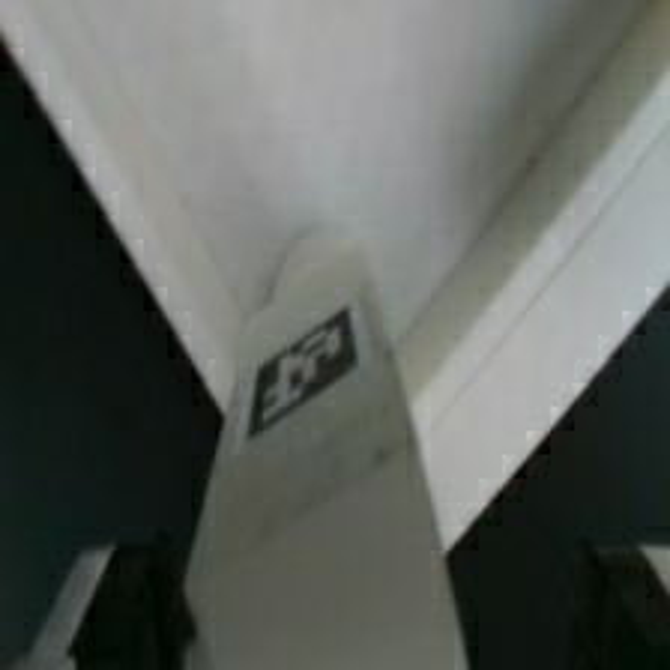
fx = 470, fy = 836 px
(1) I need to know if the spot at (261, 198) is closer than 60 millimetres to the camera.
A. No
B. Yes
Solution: A
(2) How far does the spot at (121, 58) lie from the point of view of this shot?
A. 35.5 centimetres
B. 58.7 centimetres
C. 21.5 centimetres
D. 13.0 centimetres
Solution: D
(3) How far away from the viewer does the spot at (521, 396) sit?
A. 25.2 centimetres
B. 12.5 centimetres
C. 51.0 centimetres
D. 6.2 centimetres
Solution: B
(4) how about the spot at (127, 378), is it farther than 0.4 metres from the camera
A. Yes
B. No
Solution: B
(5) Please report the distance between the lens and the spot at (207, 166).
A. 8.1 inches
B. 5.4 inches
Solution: B
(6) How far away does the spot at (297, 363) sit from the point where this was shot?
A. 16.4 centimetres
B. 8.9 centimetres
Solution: B
